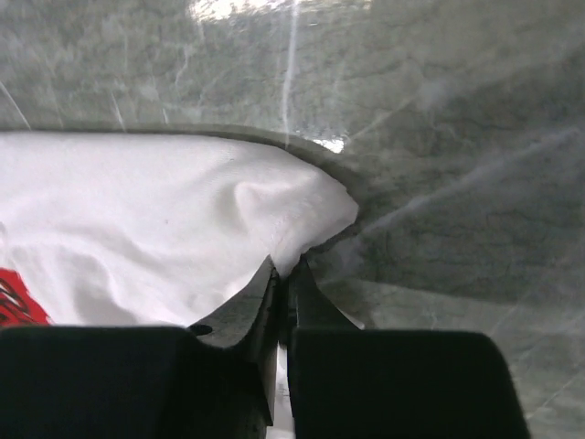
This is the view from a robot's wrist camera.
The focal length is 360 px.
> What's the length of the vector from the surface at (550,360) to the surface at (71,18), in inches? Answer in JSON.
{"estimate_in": 8.4}
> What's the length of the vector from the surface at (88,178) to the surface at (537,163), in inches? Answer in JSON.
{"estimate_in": 7.0}
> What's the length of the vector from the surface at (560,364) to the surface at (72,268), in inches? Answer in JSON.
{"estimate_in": 9.6}
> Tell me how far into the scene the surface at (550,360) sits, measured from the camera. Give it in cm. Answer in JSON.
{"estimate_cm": 12.9}
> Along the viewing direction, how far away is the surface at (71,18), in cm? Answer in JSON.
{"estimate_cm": 12.8}
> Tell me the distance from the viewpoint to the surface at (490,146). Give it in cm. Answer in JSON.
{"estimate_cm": 9.8}
